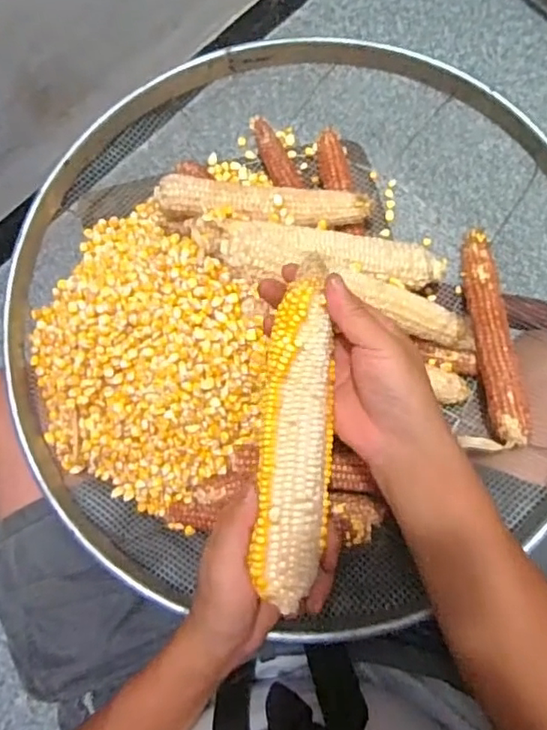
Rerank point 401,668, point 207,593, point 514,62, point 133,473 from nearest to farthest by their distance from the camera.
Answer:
1. point 207,593
2. point 401,668
3. point 133,473
4. point 514,62

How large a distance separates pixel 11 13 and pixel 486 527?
0.722m

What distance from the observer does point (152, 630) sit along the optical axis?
47.8 centimetres

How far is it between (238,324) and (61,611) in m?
0.277

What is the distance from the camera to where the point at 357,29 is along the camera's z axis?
1.035 metres

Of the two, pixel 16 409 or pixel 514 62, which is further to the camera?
pixel 514 62

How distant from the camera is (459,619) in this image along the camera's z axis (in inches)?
15.03

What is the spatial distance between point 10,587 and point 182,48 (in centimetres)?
77.5

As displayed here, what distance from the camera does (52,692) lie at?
0.460 m

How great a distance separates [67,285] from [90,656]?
31.8 cm

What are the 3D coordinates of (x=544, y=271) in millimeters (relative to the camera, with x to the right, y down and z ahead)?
(451, -155, 964)

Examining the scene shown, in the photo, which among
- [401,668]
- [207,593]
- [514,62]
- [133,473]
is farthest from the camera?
[514,62]

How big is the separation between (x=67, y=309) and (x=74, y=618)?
0.856 ft

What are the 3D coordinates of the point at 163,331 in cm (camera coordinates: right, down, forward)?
(-9.7, -3.0, 50.5)

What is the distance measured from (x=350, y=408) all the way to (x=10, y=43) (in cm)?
61.7

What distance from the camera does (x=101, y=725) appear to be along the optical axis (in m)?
0.404

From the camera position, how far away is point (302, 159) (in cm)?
58.9

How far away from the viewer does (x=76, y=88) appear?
2.603ft

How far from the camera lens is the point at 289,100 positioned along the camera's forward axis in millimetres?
1026

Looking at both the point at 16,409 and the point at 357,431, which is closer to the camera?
the point at 357,431

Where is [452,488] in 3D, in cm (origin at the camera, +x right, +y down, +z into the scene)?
(11.5, 7.9, 37.7)

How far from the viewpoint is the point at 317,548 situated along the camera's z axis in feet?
1.322

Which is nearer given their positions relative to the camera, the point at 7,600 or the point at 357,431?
the point at 357,431
